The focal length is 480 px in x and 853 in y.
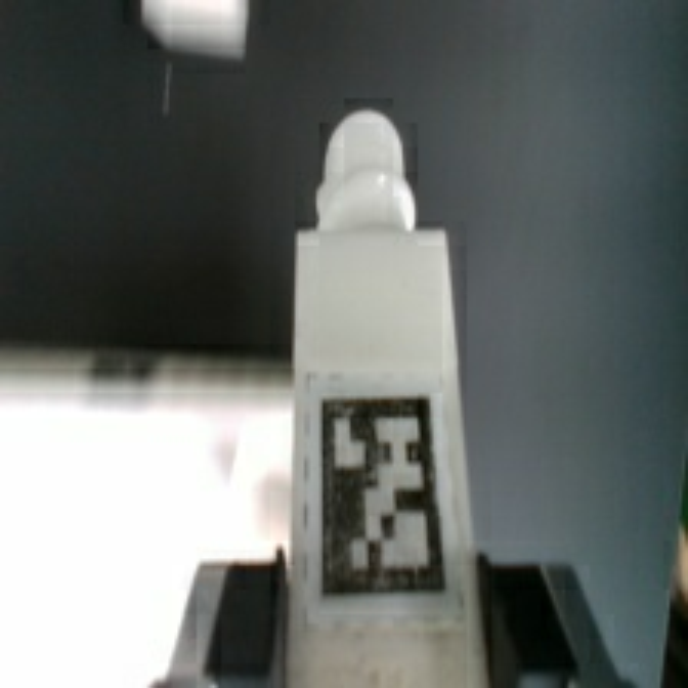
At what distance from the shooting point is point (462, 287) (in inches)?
8.27

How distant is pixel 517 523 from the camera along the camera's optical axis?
8.82 inches

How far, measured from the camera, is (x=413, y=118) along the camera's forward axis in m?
0.201

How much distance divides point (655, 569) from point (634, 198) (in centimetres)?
10.2

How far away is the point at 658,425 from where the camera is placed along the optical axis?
228mm

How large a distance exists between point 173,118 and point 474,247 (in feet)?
0.415

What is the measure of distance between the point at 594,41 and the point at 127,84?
0.627 ft

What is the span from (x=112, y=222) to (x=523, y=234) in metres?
0.169

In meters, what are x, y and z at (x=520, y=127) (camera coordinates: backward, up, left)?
(-0.207, 0.051, -0.073)

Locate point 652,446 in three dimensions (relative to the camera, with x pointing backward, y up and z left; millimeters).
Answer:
(-229, -29, -143)

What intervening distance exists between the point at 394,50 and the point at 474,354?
0.081 metres

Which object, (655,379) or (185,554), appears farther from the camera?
(655,379)

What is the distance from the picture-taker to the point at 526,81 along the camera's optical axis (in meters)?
0.206

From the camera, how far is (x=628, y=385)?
0.737 feet

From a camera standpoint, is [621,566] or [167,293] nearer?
[167,293]

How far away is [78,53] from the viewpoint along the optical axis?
0.183 metres

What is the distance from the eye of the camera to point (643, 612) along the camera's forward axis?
9.34 inches

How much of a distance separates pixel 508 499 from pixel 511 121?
0.095 m

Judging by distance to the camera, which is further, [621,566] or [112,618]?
[621,566]

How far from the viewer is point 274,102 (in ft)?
0.634

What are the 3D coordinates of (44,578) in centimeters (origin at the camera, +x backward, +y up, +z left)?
(-19.5, -5.4, 12.2)
